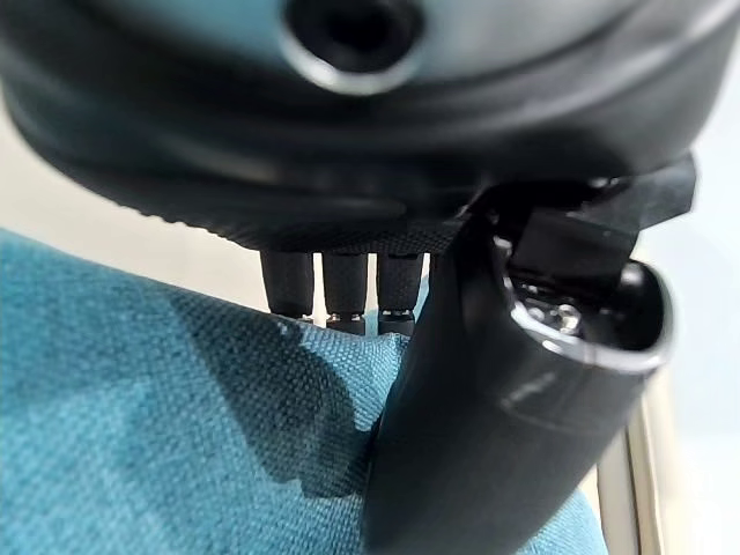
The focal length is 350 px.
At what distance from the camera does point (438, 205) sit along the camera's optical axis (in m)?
0.068

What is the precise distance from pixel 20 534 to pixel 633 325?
122 millimetres

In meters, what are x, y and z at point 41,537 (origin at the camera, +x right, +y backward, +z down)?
(-0.064, -0.063, 0.046)

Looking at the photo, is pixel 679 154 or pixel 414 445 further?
pixel 414 445

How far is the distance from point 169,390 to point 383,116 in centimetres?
7.8

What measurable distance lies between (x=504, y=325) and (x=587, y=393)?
0.019 metres

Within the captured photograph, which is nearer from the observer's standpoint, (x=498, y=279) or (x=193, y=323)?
(x=498, y=279)

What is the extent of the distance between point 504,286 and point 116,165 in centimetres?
7.4

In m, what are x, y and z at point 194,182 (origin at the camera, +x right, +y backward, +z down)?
(-0.036, -0.066, -0.020)

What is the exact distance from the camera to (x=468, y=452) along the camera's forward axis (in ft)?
0.258

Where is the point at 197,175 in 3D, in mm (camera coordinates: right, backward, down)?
(-35, -64, -21)

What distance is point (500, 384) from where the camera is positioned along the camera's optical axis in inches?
2.75

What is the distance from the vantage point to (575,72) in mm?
50

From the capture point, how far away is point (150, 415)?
0.261 ft

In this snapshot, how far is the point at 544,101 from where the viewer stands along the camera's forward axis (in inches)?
2.09

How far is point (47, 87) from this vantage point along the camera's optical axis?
0.052 meters

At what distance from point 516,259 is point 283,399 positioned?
2.68 inches

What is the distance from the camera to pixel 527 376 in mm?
66

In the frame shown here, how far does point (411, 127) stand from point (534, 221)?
1.12 inches

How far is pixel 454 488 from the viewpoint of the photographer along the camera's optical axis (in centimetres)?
8.4

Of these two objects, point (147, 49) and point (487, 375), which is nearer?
point (147, 49)
